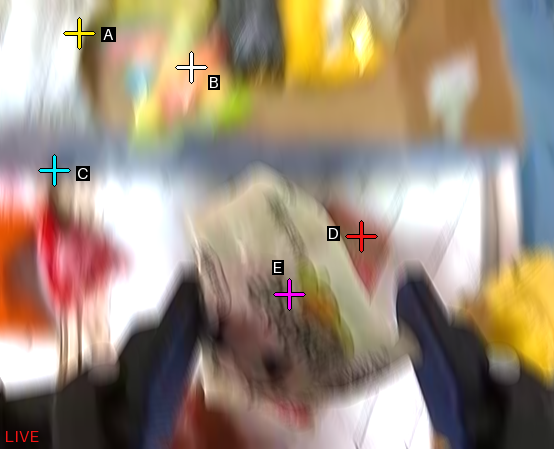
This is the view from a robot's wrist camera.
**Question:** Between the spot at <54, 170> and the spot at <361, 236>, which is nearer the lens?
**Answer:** spot at <54, 170>

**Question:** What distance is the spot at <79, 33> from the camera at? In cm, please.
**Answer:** 20.1

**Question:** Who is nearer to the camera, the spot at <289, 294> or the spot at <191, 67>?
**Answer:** spot at <289, 294>

